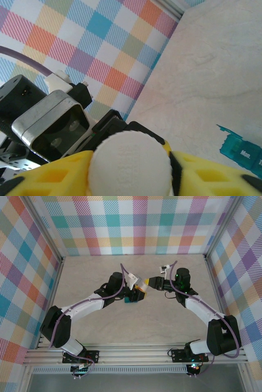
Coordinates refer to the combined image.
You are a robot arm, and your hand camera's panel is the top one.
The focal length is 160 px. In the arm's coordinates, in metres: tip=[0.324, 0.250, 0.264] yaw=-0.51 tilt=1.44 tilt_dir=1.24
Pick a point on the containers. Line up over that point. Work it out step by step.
Containers: at (241, 150)
Spot straight below the gripper: (131, 159)
Error right in the picture ≈ -0.013 m (measured in the arm's xy plane; from this camera angle, the point appears right of the landing spot)
Error up in the picture ≈ 0.096 m
Picture right, in the arm's axes = (cos(yaw), sin(yaw)) = (cos(-0.51), sin(-0.51)) = (0.873, -0.488)
Picture up, in the arm's axes = (-sin(yaw), cos(yaw)) = (0.488, 0.873)
Move = error right · picture right + error up · picture up = -0.013 · (0.873, -0.488) + 0.096 · (0.488, 0.873) = (0.035, 0.090) m
New position = tip + move = (0.324, 0.250) + (0.035, 0.090) = (0.359, 0.340) m
Length of the move = √(0.035² + 0.090²) = 0.097 m
Lined up to begin with (within 0.02 m)? 0.097 ≥ 0.02, so no
